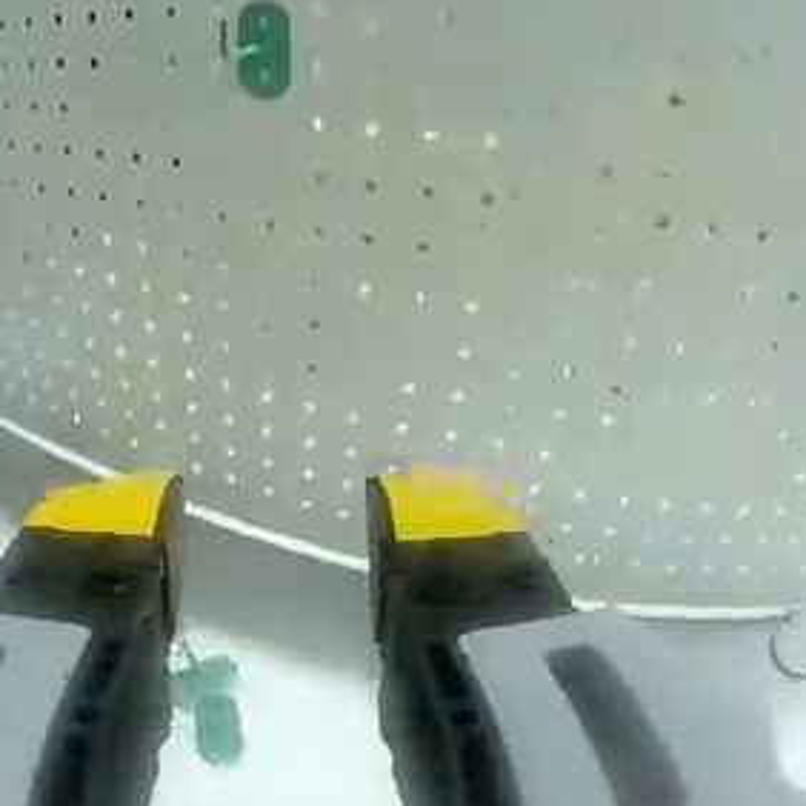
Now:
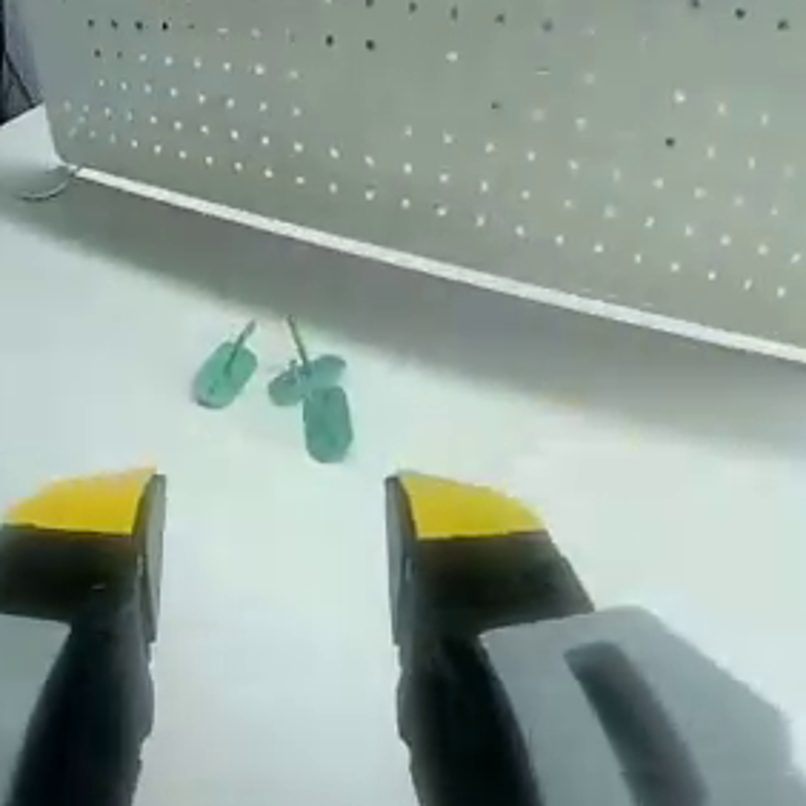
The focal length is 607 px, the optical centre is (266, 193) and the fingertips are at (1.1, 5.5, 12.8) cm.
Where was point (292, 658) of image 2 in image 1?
out of view
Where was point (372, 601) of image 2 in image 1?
out of view
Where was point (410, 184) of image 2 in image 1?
[311, 457]
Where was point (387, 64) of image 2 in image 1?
[290, 353]
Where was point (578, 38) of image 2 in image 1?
[505, 320]
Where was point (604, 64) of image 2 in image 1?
[534, 350]
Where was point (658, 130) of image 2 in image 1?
[593, 404]
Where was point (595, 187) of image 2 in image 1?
[521, 465]
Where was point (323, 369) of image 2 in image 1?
[214, 671]
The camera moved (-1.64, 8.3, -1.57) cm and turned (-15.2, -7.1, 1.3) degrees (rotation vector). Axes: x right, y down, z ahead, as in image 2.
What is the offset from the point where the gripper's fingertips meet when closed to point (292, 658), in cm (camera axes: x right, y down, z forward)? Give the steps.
Match in image 1: out of view, so can't triangulate
Estimated depth ≈ 19.1 cm
Right of the camera ≈ 1.1 cm
Down from the camera ≈ 18.8 cm
Offset = (right, down, depth) − fingertips = (1.1, 18.8, 19.1) − (1.1, 5.5, 12.8) = (0.0, 13.3, 6.3) cm
Between the fingers? no
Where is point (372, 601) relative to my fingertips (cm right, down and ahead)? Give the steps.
Match in image 1: out of view, so can't triangulate
Estimated depth ≈ 21.2 cm
Right of the camera ≈ 4.5 cm
Down from the camera ≈ 17.4 cm
Offset = (right, down, depth) − fingertips = (4.5, 17.4, 21.2) − (1.1, 5.5, 12.8) = (3.4, 11.9, 8.4) cm
Between the fingers? no
